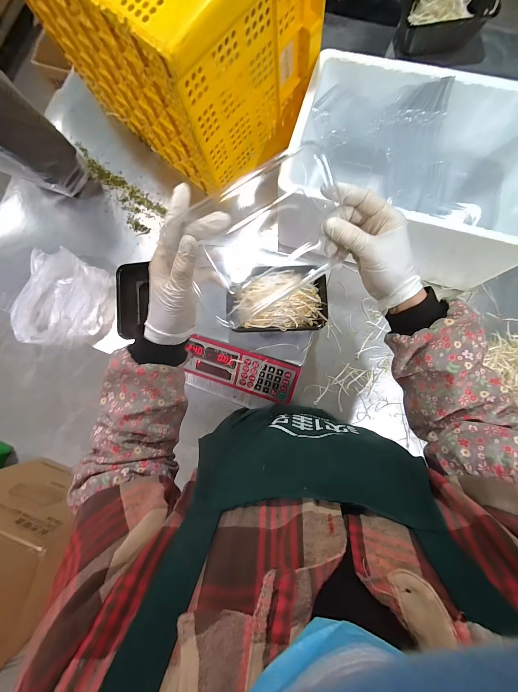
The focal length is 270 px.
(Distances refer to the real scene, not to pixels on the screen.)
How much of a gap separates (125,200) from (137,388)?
0.656 metres

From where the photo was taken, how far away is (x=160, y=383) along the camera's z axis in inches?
11.77

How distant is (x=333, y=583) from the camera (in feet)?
0.651

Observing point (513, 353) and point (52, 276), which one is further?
point (52, 276)

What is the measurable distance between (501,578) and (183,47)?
2.152 ft

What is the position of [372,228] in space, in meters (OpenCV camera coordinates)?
(0.121, -0.125, 0.284)

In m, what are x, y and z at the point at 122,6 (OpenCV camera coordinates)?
(-0.186, -0.462, 0.363)

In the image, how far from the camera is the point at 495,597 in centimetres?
18.4

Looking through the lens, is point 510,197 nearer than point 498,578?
No

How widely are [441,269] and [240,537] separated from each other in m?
0.614

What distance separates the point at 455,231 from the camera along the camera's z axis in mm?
465

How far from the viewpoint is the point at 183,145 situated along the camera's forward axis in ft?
1.835

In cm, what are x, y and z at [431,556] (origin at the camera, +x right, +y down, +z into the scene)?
(13.9, 16.9, 21.4)

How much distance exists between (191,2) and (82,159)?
523 millimetres

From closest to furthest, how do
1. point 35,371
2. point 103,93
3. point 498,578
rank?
point 498,578
point 103,93
point 35,371

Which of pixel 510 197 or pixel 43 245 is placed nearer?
pixel 510 197

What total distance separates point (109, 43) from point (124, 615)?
749mm

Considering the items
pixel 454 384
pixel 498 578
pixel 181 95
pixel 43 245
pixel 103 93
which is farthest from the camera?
pixel 43 245

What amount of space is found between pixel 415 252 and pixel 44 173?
869 mm

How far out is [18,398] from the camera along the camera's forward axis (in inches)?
59.34

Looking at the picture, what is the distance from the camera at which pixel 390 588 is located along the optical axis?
179 millimetres

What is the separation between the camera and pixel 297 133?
0.495 m

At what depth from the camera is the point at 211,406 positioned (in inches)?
58.05
